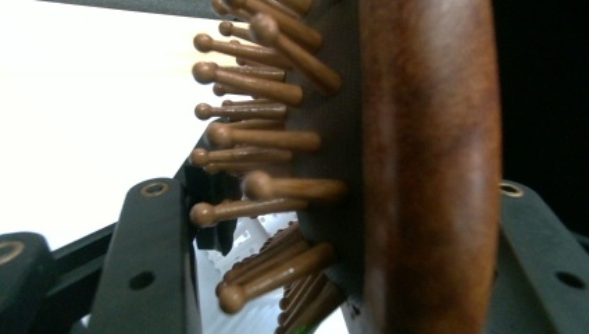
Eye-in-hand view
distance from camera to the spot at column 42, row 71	21.8 cm
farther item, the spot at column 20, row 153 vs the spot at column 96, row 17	The spot at column 96, row 17
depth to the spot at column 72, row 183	17.7 cm
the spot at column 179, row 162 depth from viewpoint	21.7 cm
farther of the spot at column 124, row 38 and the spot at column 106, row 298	The spot at column 124, row 38
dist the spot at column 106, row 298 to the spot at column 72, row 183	15.8 cm
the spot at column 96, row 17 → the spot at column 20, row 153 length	15.8 cm
